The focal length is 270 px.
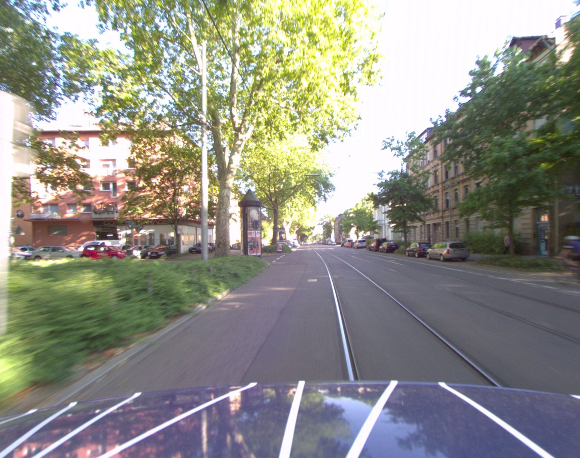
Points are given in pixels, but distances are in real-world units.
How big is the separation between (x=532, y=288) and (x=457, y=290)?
110 inches

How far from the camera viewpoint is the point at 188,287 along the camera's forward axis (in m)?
7.68

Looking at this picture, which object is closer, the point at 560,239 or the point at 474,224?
the point at 560,239

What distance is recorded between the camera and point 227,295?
342 inches

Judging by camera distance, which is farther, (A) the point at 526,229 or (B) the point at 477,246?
(B) the point at 477,246

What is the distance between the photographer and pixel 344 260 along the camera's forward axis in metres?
21.5

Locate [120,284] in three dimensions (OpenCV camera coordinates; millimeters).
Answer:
(-3608, 1212, 5954)

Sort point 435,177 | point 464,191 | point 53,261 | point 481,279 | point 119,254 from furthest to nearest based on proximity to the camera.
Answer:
point 435,177, point 464,191, point 119,254, point 53,261, point 481,279

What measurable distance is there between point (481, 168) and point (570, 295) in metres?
9.53

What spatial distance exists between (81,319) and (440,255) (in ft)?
70.3

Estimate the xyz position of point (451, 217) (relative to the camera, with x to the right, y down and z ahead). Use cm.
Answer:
(1873, -125, 3085)

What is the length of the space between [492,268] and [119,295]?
56.8 feet

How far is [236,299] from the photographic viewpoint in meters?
8.36

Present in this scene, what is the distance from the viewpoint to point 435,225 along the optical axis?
116 feet

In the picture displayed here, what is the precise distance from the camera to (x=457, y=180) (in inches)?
1172

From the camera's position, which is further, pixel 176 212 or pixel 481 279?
pixel 176 212

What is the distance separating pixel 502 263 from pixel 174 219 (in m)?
28.6

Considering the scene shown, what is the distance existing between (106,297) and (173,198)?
26.4m

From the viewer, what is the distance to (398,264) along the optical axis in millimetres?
17701

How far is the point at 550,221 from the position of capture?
17872 mm

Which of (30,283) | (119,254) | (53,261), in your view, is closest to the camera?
(30,283)

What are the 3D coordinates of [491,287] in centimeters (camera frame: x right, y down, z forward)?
(674, 197, 871)

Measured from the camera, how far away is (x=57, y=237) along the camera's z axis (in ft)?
120
